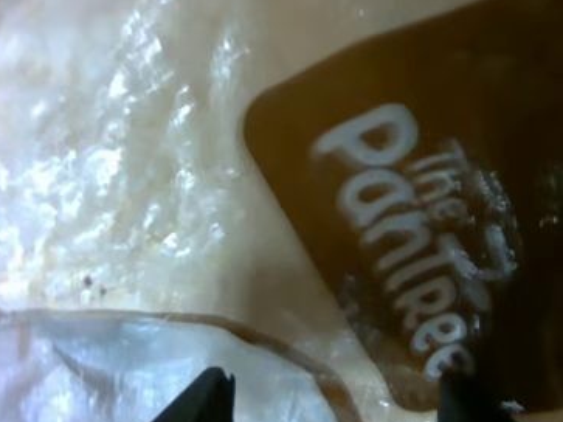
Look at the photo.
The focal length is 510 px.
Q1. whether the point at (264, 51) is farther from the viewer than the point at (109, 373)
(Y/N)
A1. N.

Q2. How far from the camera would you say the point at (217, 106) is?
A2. 8.1 centimetres.

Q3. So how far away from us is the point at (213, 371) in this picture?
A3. 9.1 centimetres.

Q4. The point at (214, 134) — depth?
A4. 8.3 centimetres.

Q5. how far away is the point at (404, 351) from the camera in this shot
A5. 8.3 centimetres.

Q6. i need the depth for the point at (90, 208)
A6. 9.5 centimetres.

